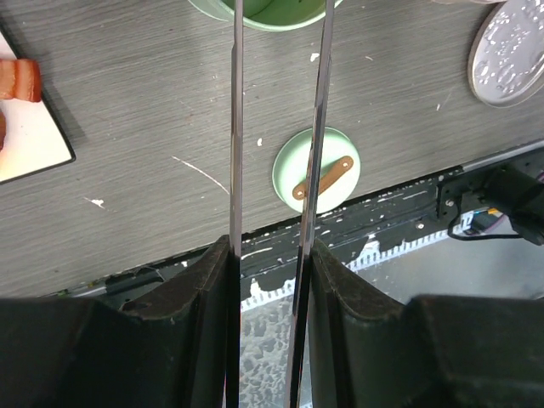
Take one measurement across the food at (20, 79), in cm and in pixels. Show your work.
Actual size ≈ 3.0 cm
Edges: (20, 59), (20, 99)
Size in pixels = 99 - 59 = 40 px
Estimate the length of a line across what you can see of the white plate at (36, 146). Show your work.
Actual size ≈ 6.4 cm
Edges: (37, 103), (37, 172)
Size in pixels = 172 - 103 = 69 px
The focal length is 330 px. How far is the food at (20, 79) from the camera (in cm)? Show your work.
Depth = focal length * actual size / size in pixels = 330 * 3.0 / 40 = 24.8 cm
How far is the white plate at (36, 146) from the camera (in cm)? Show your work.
Depth = focal length * actual size / size in pixels = 330 * 6.4 / 69 = 30.6 cm
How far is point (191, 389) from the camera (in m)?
0.075
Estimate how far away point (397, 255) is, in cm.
54.0
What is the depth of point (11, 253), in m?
0.364
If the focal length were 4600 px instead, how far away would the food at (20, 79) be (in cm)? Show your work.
Depth = focal length * actual size / size in pixels = 4600 * 3.0 / 40 = 345.0 cm
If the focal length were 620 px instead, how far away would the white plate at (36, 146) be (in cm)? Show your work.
Depth = focal length * actual size / size in pixels = 620 * 6.4 / 69 = 57.5 cm
